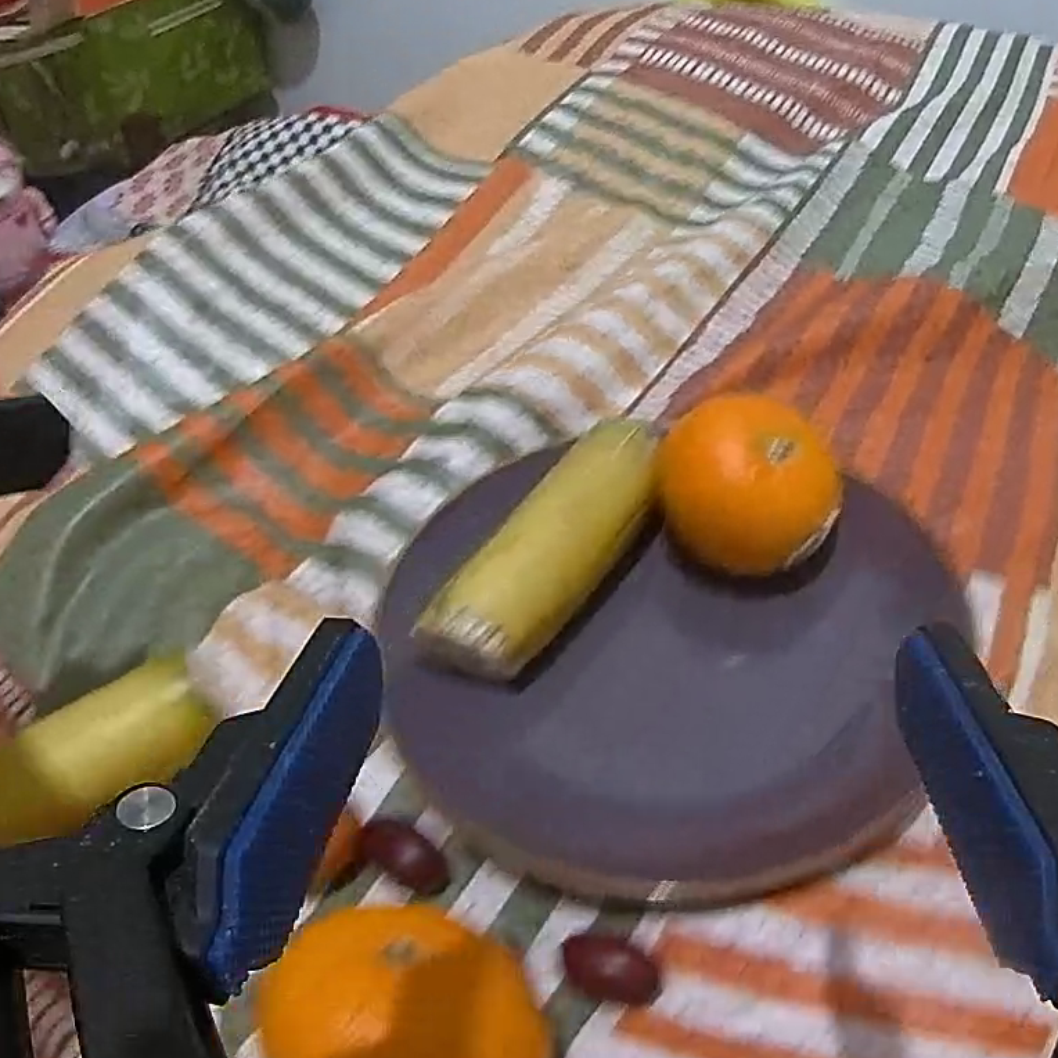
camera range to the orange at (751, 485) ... 27.5 cm
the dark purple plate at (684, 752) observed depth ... 24.4 cm
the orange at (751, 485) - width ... 6.2 cm
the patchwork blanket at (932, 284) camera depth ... 40.9 cm
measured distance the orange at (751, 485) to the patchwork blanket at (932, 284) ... 19.7 cm
